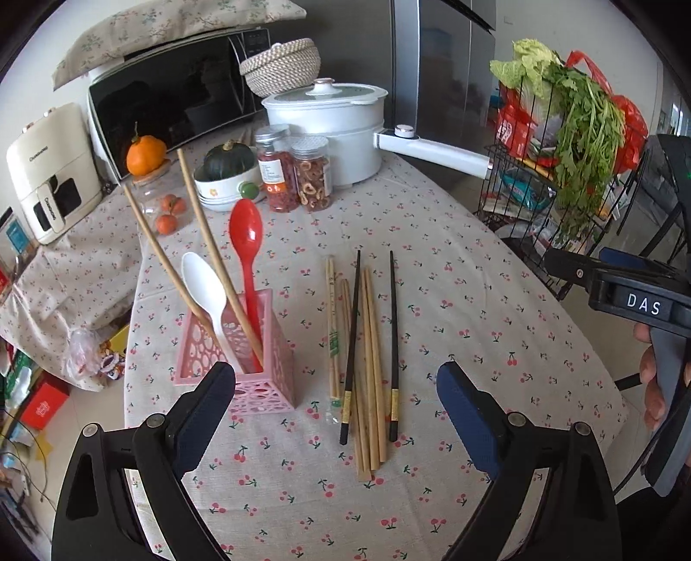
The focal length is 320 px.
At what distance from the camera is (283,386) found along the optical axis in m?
0.210

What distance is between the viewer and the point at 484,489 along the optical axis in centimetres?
16.6

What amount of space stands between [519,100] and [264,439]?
654mm

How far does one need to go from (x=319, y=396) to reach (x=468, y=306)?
0.211m

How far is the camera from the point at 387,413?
23.4 cm

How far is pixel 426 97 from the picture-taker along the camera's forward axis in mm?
535

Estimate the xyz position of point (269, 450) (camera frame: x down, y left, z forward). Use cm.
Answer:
(15.2, 6.6, 21.6)

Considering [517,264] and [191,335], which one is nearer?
[191,335]

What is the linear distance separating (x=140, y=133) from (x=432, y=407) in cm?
70.3

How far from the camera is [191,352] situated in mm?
187

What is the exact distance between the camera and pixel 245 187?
15.26 inches

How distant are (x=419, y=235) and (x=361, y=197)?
0.140m

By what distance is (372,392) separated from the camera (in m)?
0.245

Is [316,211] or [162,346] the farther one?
[316,211]

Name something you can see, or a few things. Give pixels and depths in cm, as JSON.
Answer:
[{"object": "pink perforated utensil holder", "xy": [242, 358], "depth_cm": 21.6}, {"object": "white pot", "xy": [337, 125], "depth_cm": 37.4}, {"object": "microwave", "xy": [173, 95], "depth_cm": 37.9}, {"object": "red spoon", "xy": [246, 233], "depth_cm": 19.1}, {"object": "squash", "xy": [227, 159], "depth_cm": 41.3}, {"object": "cherry-print tablecloth", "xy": [454, 302], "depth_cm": 31.3}]

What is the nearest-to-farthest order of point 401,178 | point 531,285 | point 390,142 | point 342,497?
point 342,497 → point 531,285 → point 390,142 → point 401,178

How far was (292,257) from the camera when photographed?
0.379m

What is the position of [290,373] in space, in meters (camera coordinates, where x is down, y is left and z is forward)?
(0.082, 0.047, 0.251)
